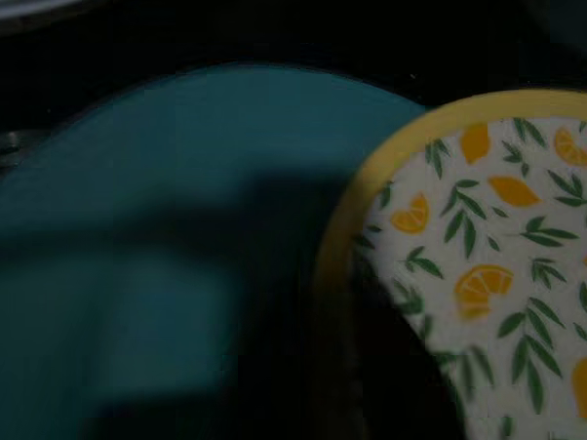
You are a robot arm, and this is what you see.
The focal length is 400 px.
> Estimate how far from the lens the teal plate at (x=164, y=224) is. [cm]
13.1 centimeters
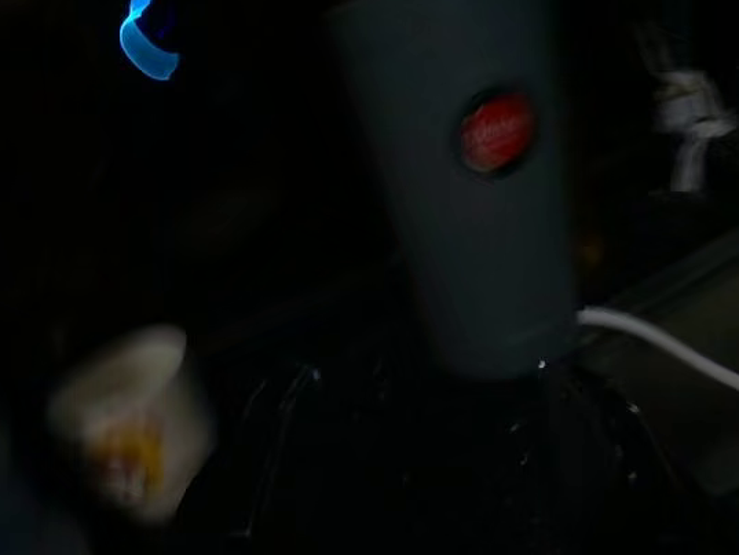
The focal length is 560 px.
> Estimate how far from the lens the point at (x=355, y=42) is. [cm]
28.3 centimeters
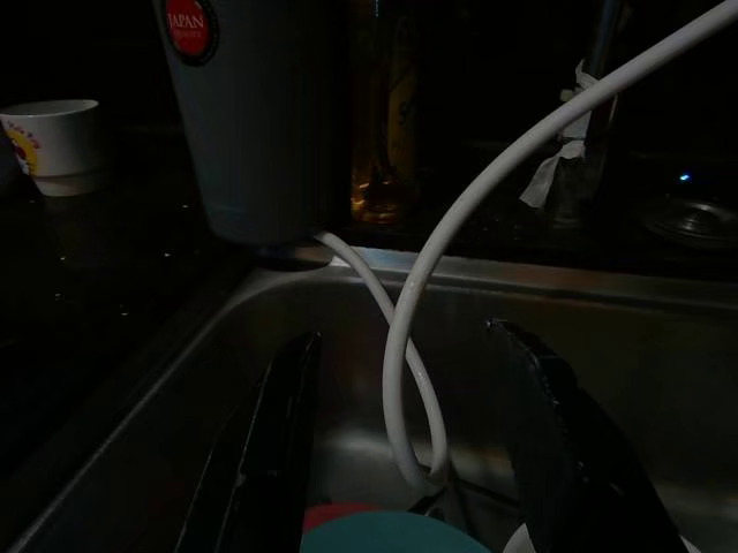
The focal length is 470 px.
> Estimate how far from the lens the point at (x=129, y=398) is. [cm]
26.0 centimeters
